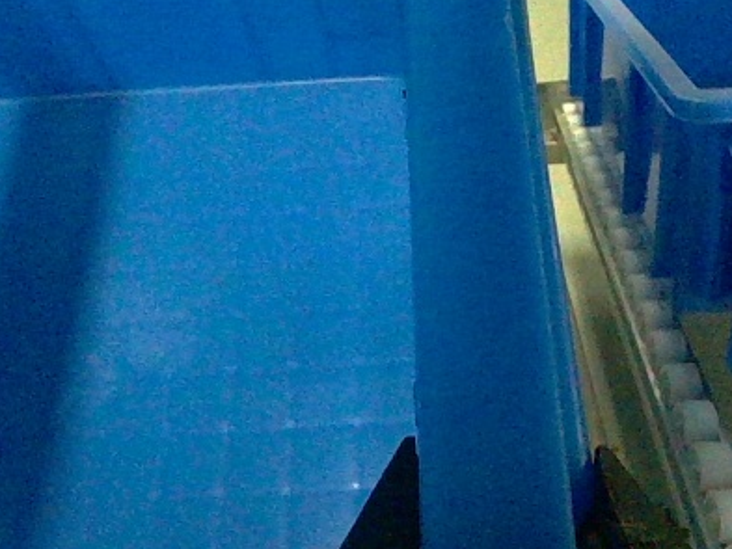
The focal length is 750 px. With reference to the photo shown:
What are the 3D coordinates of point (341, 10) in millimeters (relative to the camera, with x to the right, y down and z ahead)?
(-9, -96, 274)

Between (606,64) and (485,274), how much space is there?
58.2 cm

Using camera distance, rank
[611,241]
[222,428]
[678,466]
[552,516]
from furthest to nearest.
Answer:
[611,241] > [678,466] > [222,428] > [552,516]

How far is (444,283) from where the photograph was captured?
8.7cm

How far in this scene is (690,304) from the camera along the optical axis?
1.672ft

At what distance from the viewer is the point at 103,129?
0.310 m

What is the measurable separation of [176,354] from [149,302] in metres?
0.024

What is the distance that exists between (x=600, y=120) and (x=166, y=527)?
0.586 meters

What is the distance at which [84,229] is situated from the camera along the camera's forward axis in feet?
0.952

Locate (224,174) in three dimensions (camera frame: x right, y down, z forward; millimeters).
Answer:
(-54, -39, 294)

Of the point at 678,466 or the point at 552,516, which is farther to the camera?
the point at 678,466

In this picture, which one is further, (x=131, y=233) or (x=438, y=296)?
(x=131, y=233)

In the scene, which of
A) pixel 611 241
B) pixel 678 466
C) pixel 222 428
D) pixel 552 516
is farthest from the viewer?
pixel 611 241

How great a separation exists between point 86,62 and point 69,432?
14.6 centimetres

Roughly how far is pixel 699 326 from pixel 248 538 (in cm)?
38.8

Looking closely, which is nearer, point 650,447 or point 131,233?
point 131,233

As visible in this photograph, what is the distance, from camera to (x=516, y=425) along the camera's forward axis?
7.6cm

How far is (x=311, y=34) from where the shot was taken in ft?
0.938

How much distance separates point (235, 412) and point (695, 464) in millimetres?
319

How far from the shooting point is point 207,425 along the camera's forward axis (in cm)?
25.0

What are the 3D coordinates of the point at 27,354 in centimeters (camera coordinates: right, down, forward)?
(-11.8, 2.8, 27.1)

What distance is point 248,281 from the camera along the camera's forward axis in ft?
0.899

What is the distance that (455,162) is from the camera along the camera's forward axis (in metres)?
0.096
